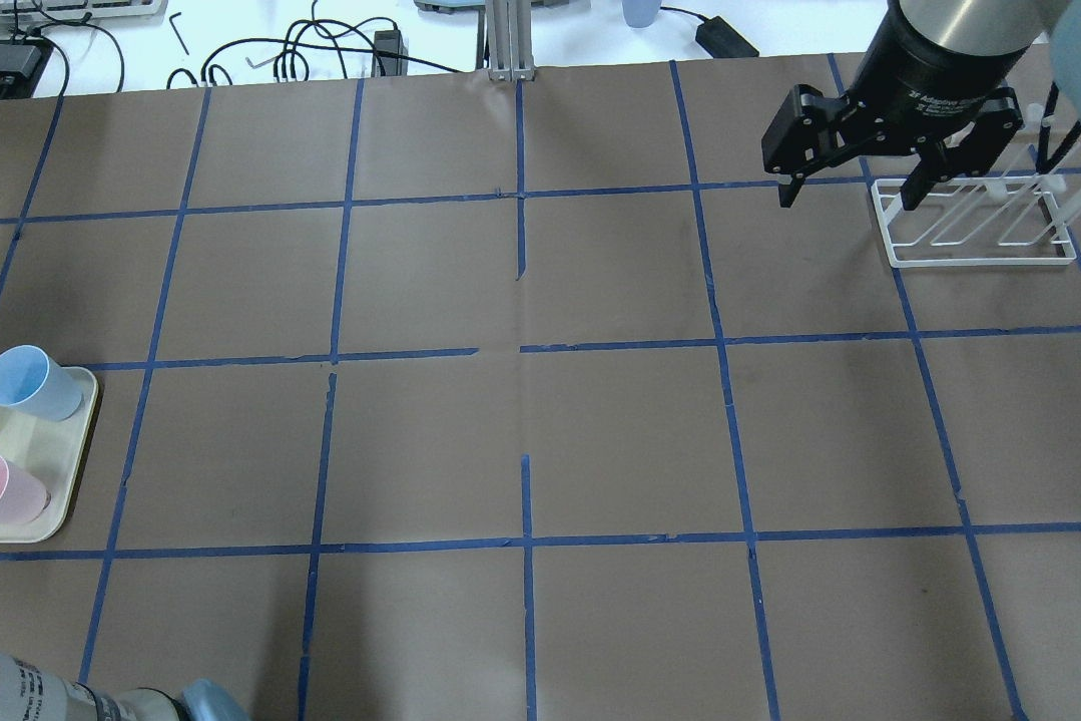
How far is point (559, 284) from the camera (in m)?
0.92
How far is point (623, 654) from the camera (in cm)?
73.3
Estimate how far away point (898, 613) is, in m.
0.74
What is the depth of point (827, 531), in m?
0.77
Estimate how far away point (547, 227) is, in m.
0.96
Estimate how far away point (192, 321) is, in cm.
93.3
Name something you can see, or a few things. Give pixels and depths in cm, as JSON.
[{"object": "black allen key", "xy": [175, 15], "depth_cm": 128.9}, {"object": "blue cup on desk", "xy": [637, 13], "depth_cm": 118.2}, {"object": "black desk power brick", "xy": [713, 34], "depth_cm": 116.6}]
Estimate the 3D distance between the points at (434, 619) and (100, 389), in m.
0.52
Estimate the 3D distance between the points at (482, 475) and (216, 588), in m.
0.32
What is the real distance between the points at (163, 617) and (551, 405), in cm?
49.6
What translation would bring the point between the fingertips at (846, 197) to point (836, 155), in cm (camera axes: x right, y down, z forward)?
-3.9, -1.2, -6.7
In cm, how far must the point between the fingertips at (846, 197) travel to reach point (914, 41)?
17.2
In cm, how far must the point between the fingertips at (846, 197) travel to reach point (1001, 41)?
18.7
